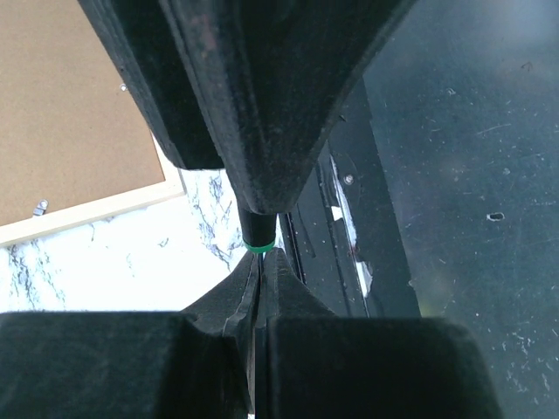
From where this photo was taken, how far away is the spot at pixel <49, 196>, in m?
roughly 0.336 m
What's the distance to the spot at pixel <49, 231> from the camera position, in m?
roughly 0.322 m
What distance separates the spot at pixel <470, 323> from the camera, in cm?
roughly 39.6 cm
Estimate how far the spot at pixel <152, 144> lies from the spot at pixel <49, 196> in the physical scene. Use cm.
roughly 11.2 cm
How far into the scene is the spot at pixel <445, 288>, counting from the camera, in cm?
roughly 39.8 cm
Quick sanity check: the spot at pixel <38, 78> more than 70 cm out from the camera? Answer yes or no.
no
